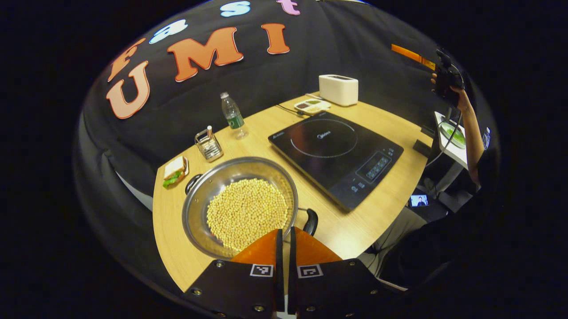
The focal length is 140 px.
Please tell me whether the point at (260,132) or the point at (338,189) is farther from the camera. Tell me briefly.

The point at (260,132), by depth.

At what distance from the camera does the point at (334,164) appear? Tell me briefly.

Around 0.308 metres.

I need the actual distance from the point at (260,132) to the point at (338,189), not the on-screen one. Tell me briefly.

Estimated: 0.422 metres.

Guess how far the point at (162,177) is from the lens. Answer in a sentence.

Its depth is about 0.487 metres.

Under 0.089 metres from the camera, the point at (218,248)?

no

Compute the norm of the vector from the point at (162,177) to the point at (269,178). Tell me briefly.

0.565 metres or so.

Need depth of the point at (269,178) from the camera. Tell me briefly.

0.339 metres from the camera.

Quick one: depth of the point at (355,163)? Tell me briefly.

Looks like 0.294 metres.

